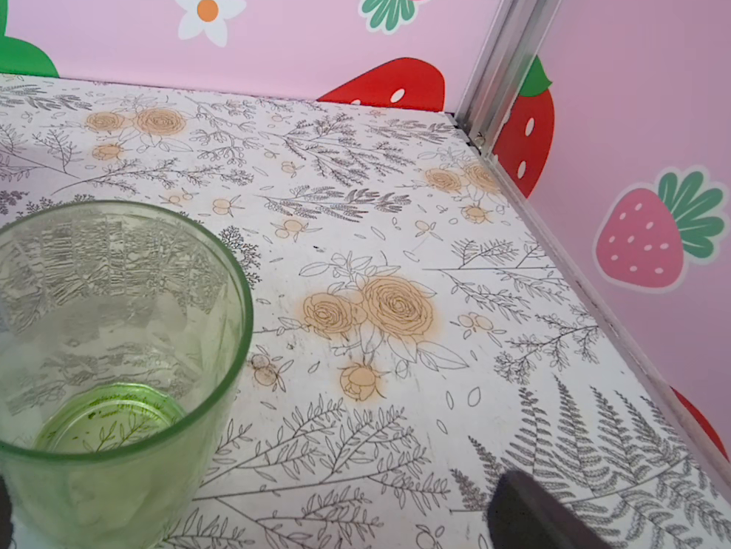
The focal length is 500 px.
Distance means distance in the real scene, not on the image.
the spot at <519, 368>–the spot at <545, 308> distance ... 2.1 inches
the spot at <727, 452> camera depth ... 13.5 inches
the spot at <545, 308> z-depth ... 12.8 inches
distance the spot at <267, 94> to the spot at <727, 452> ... 15.8 inches
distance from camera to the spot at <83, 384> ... 7.3 inches
